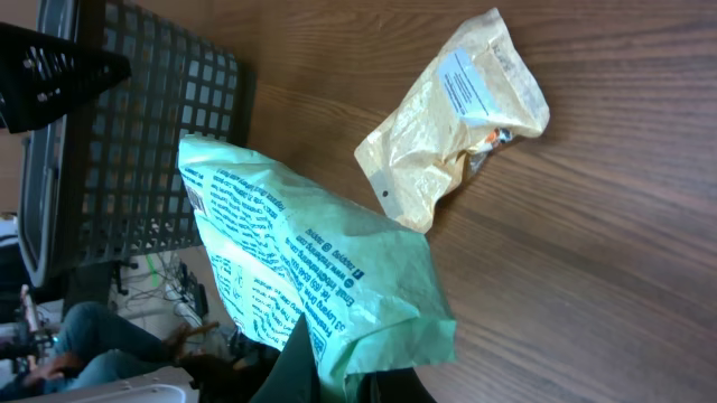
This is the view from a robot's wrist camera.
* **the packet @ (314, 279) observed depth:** 77 millimetres
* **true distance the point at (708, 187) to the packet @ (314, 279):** 315 millimetres
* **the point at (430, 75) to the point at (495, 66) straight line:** 66 millimetres
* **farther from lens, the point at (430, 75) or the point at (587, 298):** the point at (430, 75)
